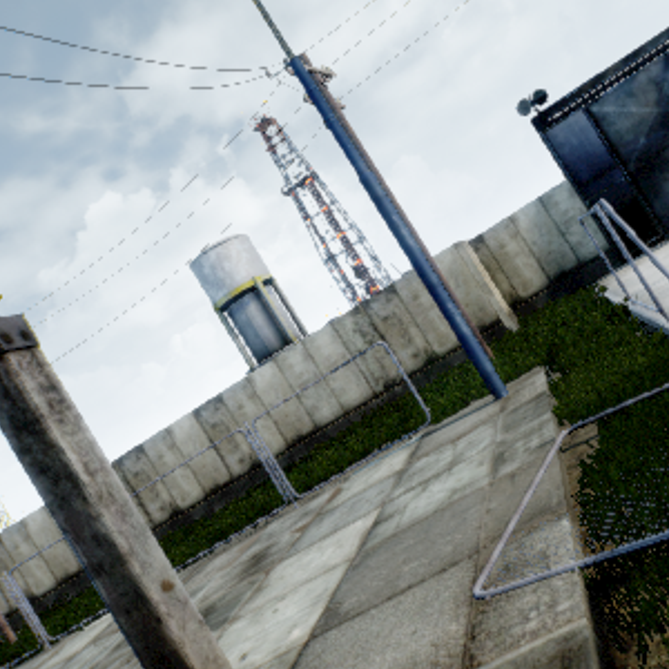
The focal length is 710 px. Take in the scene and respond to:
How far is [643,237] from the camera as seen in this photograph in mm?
24255

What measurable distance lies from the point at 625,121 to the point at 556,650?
2361 centimetres

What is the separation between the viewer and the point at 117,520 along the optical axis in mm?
4394

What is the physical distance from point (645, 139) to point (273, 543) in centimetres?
1907

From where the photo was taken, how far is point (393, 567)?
7656 mm

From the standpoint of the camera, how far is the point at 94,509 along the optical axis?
4.33m

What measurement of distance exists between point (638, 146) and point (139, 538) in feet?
79.2

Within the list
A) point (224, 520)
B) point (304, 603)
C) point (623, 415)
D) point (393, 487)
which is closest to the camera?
point (623, 415)

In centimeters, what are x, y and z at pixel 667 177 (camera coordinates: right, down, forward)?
(1153, -541, 2391)

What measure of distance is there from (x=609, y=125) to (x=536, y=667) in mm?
23653

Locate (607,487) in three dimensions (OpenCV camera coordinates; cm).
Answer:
(249, 139, 637)

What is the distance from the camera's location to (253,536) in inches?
622

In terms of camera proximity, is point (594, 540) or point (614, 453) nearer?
point (594, 540)

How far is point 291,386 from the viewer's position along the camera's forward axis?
81.1 ft

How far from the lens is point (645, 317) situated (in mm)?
12769

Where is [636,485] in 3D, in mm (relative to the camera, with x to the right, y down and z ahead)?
(2531, 1255, 5834)

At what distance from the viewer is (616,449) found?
23.8ft

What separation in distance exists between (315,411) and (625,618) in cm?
2054

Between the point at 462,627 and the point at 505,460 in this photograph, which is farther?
the point at 505,460

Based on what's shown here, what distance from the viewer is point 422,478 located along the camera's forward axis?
434 inches

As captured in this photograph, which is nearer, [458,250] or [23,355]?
[23,355]

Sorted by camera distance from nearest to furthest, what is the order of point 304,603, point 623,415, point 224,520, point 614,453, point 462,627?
point 462,627, point 614,453, point 623,415, point 304,603, point 224,520

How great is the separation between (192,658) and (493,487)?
4.78 m
